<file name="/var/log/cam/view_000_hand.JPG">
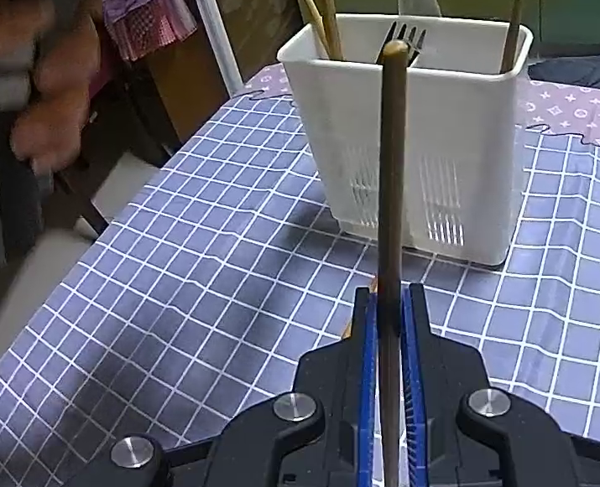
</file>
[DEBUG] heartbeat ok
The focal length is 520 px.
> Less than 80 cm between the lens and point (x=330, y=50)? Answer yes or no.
Yes.
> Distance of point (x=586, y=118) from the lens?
41.5 cm.
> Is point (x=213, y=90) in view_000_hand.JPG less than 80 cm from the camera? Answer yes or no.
No.
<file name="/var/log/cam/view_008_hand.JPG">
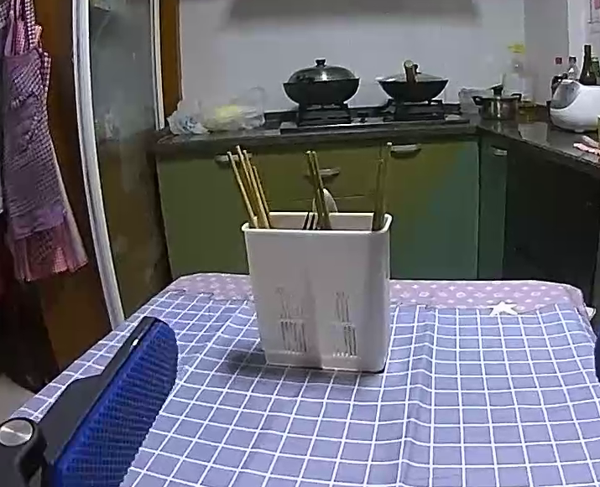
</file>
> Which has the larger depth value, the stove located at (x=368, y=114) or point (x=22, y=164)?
The stove located at (x=368, y=114).
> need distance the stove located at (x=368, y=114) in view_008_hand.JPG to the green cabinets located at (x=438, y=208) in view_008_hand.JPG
48.6 cm.
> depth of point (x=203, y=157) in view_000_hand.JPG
52.8 cm.
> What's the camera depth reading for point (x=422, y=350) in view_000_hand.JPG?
9.7 cm.
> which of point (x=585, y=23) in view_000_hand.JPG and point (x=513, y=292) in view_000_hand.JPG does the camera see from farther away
Point (x=585, y=23) in view_000_hand.JPG.
